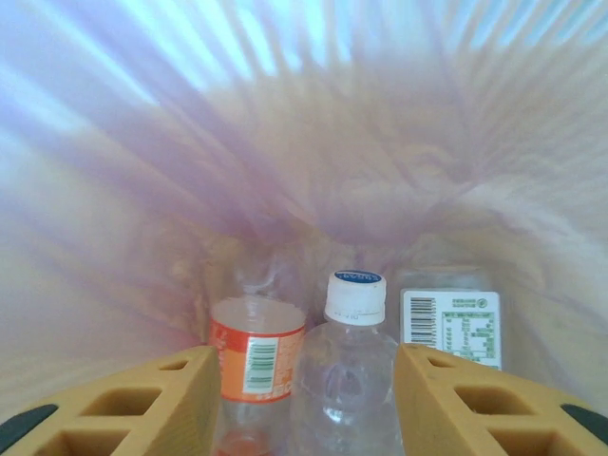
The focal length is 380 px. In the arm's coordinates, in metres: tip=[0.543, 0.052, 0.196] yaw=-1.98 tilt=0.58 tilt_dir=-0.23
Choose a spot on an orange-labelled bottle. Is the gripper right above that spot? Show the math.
Orange-labelled bottle: pixel (255, 366)
Spot straight below the gripper: (329, 316)
Offset right in the picture ≈ -0.040 m
Offset up in the picture ≈ -0.028 m
Picture right, in the arm's axes = (cos(yaw), sin(yaw)) = (cos(-1.98), sin(-1.98)) = (-0.398, -0.917)
Picture up, in the arm's axes = (-sin(yaw), cos(yaw)) = (0.917, -0.398)
Move = offset right · picture right + offset up · picture up = -0.040 · (-0.398, -0.917) + (-0.028) · (0.917, -0.398) = (-0.010, 0.048) m
Goal = tip + move = (0.543, 0.052) + (-0.010, 0.048) = (0.533, 0.100) m
Length of the move = √((-0.010)² + 0.048²) = 0.049 m
Lined up (within 0.02 m)? 0.049 ≥ 0.02, so no
